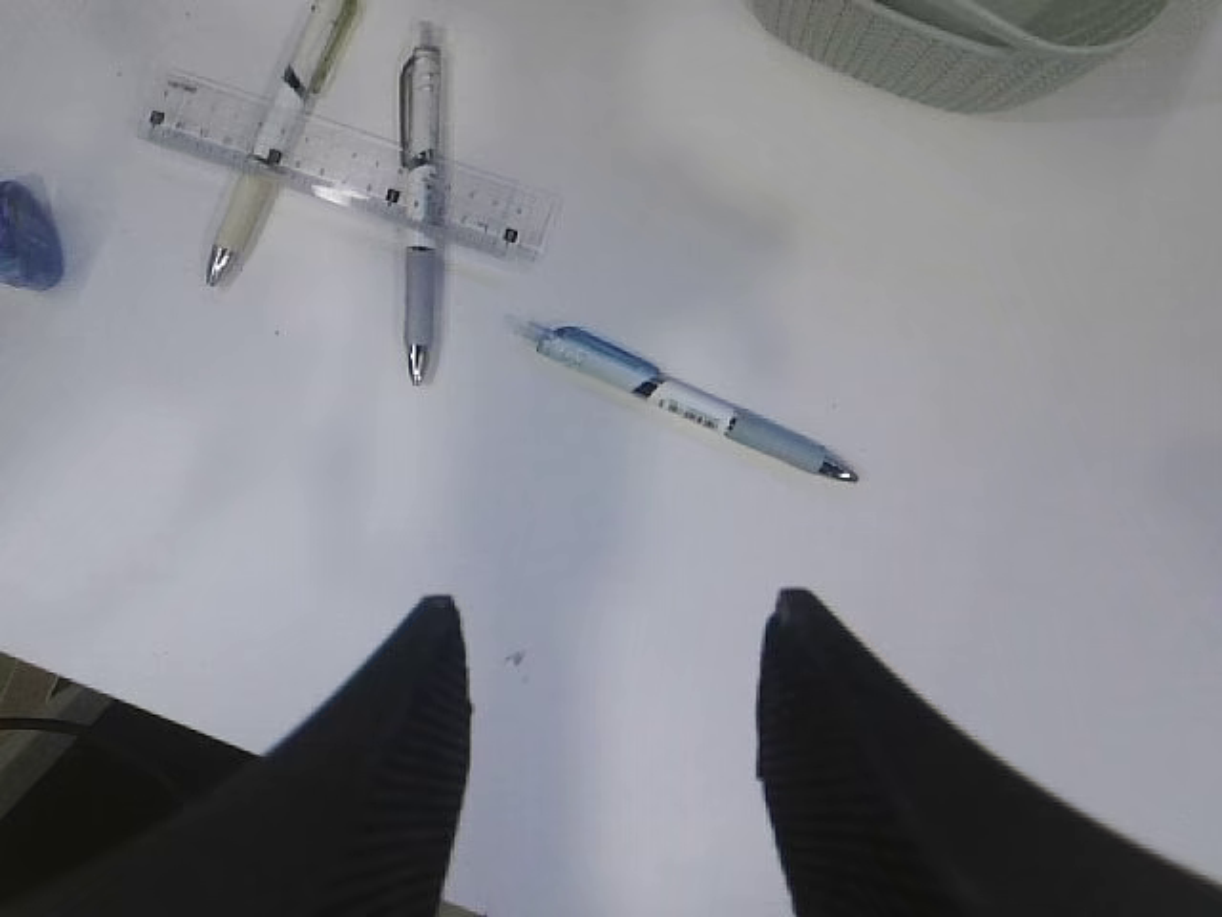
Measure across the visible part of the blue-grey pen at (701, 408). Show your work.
Real span ≈ 14.5 cm
Opposite edges: (526, 323), (849, 481)
Span in pixels = √((849 − 526)² + (481 − 323)²) = 360 px
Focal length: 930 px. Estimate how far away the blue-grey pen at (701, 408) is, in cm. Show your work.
Depth = focal length × real span ÷ span in pixels = 930 × 14.5 ÷ 360 = 37.5 cm
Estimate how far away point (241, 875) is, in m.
0.063
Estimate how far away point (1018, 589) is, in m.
0.375
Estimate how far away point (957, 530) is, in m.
0.377
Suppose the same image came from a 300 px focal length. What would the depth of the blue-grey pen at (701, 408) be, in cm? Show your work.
Depth = focal length × real span ÷ span in pixels = 300 × 14.5 ÷ 360 = 12.1 cm
